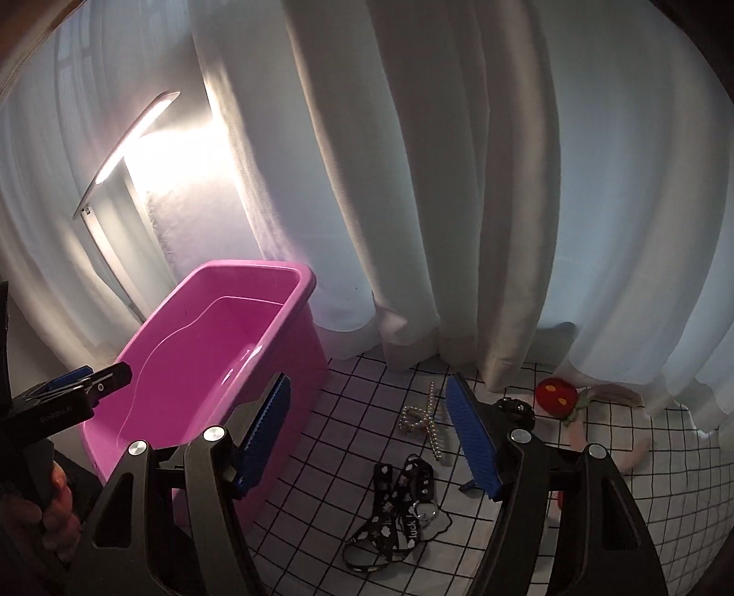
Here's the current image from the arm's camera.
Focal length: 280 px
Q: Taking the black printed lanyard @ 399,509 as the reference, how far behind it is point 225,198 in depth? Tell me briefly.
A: About 4.3 in further away.
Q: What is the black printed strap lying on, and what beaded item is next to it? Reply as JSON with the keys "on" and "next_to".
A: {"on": "white surface with a grid pattern", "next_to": "string of pearl-like beads"}
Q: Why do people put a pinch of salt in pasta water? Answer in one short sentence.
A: Salt seasons the pasta as it cooks.
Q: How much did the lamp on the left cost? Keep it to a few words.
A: Can't tell from the photo
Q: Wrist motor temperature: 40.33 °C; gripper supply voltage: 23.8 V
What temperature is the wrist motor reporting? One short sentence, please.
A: The wrist motor is reporting 40.33 °C.
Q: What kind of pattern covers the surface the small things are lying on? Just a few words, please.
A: Black grid lines on white
